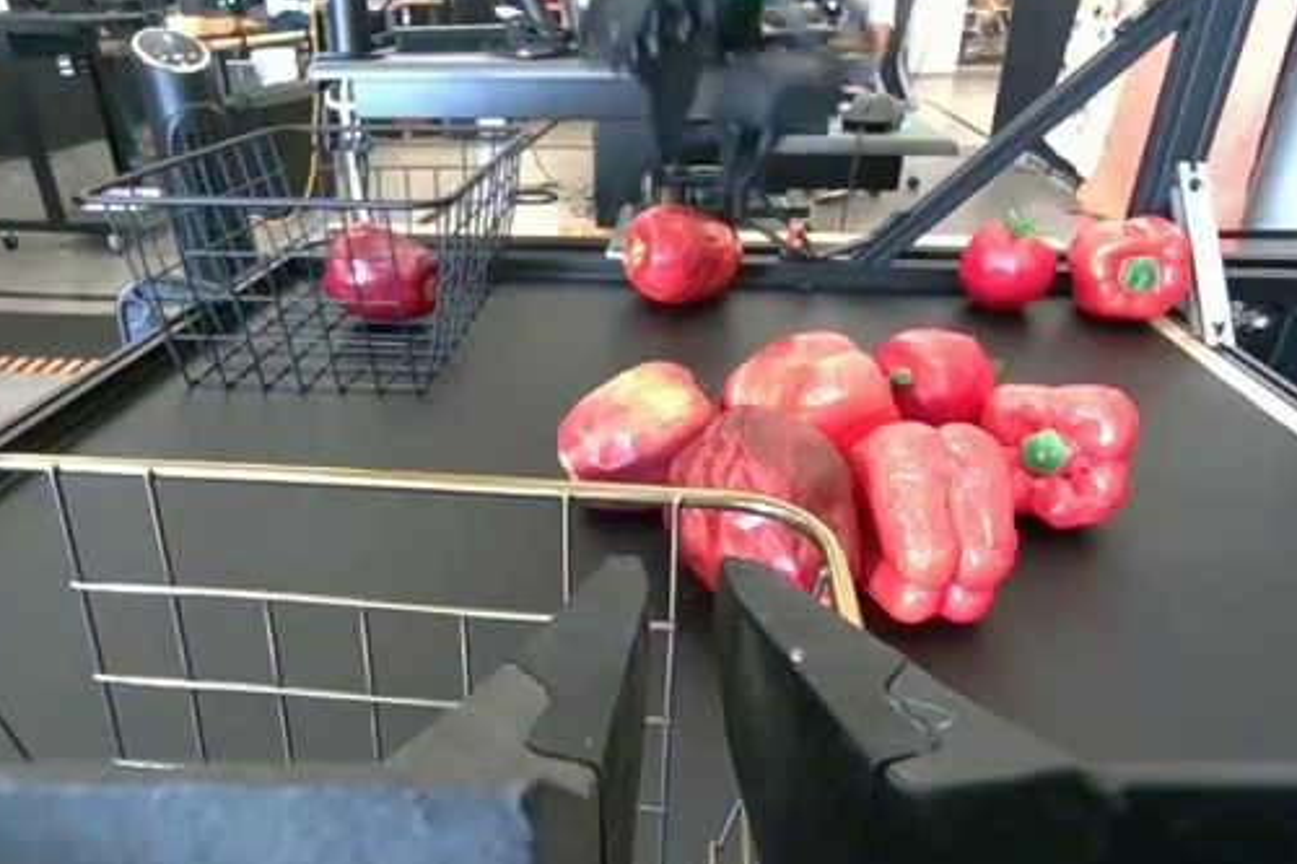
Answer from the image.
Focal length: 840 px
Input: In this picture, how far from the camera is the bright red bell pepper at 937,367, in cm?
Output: 40.2
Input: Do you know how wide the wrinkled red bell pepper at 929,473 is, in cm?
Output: 5.2
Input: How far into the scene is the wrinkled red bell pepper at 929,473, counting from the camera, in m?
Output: 0.331
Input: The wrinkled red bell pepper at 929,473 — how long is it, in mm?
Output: 78
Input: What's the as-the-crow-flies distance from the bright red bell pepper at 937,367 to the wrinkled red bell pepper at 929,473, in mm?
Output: 91
